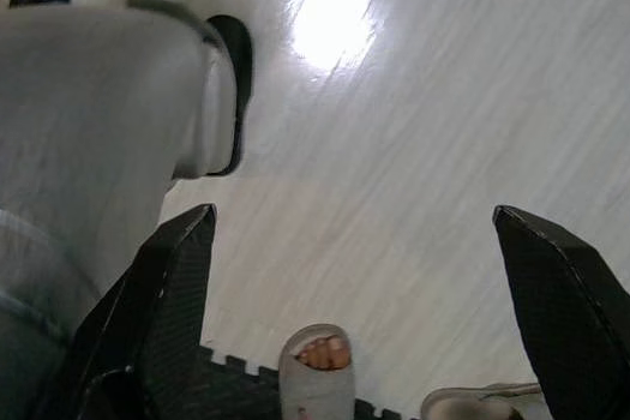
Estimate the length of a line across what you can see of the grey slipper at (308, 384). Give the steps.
Real size ~ 10.3 cm
Edges: (279, 387), (352, 382)
Apparent size = sqrt((352 - 279)**2 + (387 - 382)**2) = 73 px
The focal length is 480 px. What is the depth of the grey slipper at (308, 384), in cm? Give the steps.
Depth = focal length * real size / apparent size = 480 * 10.3 / 73 = 67.7 cm
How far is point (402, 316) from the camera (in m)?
0.647
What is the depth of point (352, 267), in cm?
62.2
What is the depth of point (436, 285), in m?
0.640
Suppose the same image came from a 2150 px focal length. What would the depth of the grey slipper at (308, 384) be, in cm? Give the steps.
Depth = focal length * real size / apparent size = 2150 * 10.3 / 73 = 303.4 cm
